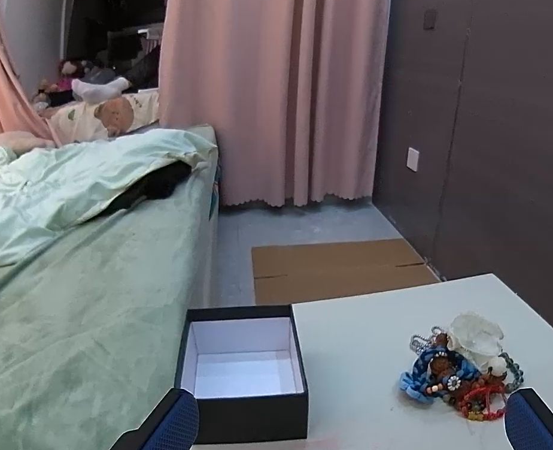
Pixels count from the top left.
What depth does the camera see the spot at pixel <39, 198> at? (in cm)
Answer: Roughly 74.0 centimeters
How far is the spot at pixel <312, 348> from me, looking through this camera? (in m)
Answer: Roughly 0.371 meters
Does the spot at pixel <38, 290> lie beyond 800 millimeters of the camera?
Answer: No
